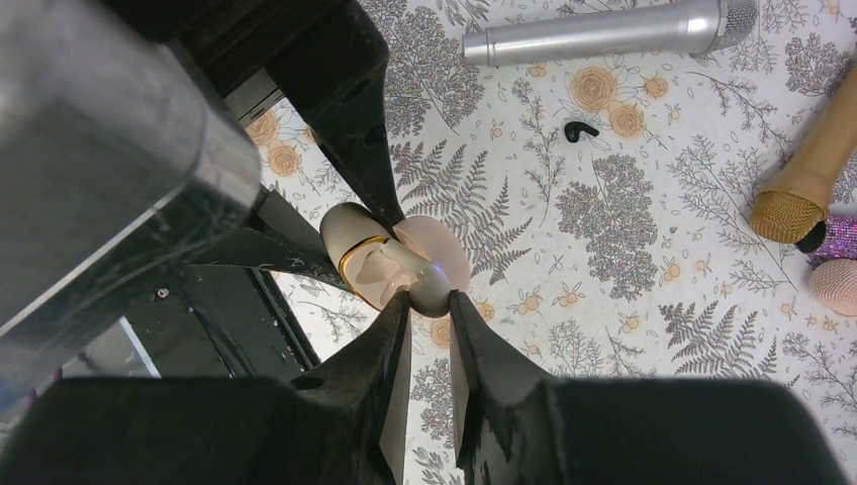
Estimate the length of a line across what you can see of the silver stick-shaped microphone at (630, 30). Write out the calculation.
Real span ≈ 23.2 cm
Endpoints: (462, 40), (754, 23)
Span in pixels = √((754 - 462)² + (40 - 23)²) = 292 px
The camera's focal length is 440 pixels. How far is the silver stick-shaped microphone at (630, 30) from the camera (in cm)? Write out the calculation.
Depth = focal length × real span / span in pixels = 440 × 23.2 / 292 = 35.0 cm
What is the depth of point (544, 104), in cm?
38.7
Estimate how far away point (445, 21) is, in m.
0.384
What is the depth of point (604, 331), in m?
0.398
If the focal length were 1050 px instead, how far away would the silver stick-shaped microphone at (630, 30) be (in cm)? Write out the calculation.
Depth = focal length × real span / span in pixels = 1050 × 23.2 / 292 = 83.4 cm
